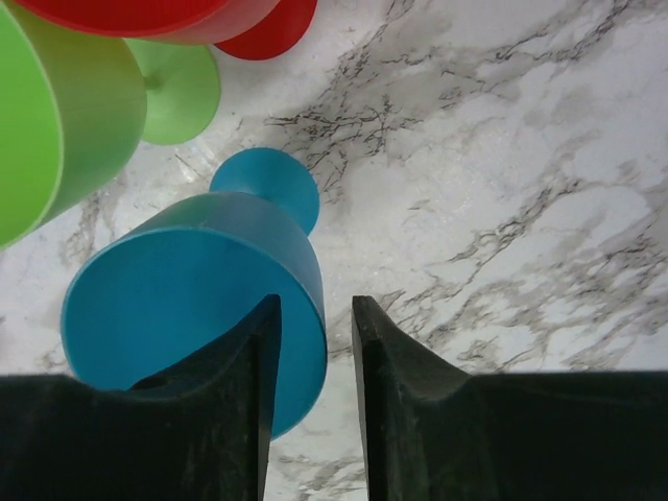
(1) Point x=412, y=204 is how far from point x=218, y=448?
a) 46.9cm b) 23.2cm c) 95.1cm
Solution: b
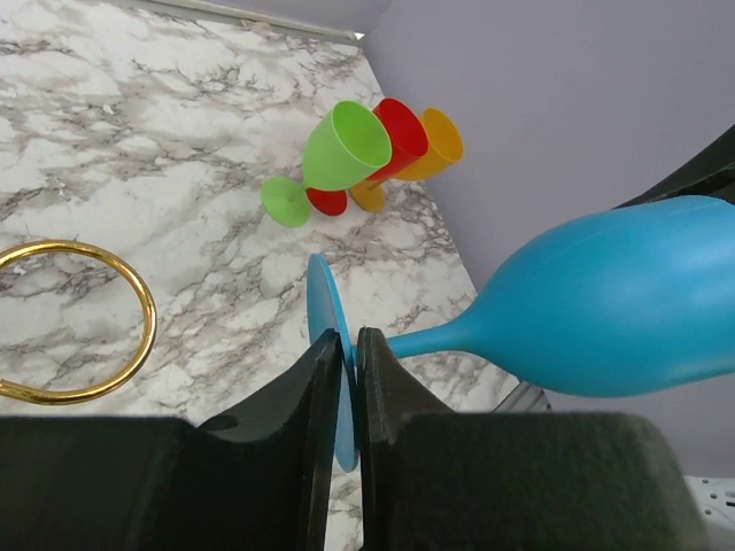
(2) Point x=103, y=401 is how far from point x=533, y=199?
a) 68.1cm b) 20.5cm c) 45.6cm d) 30.6cm
Solution: a
